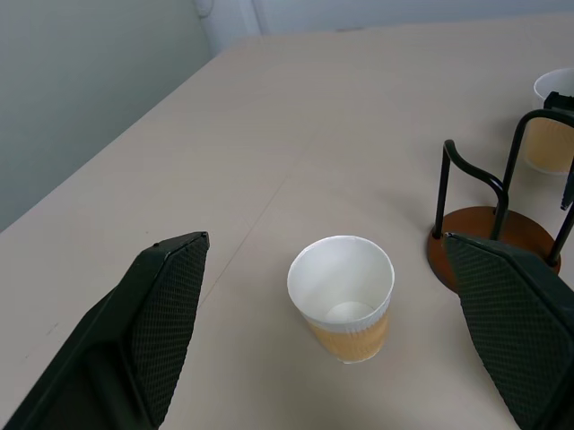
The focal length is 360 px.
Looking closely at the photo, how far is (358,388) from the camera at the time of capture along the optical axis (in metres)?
0.267

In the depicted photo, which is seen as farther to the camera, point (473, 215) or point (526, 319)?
point (473, 215)

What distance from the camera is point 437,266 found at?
310mm

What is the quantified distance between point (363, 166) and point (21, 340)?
1.370 feet

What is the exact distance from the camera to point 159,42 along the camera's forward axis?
91.7 centimetres

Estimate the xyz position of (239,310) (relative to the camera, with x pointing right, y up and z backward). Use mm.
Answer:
(-45, -88, -333)

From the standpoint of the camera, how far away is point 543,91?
360 mm

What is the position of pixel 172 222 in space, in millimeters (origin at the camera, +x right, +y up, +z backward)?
(-141, -7, -436)

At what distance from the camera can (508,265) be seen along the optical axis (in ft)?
0.242

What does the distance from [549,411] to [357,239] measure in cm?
18.7

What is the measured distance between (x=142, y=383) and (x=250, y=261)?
0.307 meters

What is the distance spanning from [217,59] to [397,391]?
2.632 feet

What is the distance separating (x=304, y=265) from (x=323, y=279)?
0.079 ft

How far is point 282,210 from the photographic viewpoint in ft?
1.340

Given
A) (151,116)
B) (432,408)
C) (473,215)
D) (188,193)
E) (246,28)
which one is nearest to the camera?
(432,408)

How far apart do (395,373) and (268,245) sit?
0.175 metres

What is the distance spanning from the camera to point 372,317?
0.691ft

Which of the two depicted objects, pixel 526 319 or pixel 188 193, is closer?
pixel 526 319

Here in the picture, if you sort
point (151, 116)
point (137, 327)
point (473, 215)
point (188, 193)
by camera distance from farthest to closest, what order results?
point (151, 116) > point (188, 193) > point (473, 215) > point (137, 327)

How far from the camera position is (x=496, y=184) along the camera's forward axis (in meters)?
0.242

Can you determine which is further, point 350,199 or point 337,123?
point 337,123

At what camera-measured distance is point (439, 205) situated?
1.032 feet

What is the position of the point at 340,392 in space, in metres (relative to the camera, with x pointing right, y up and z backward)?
(0.041, -0.134, -0.268)
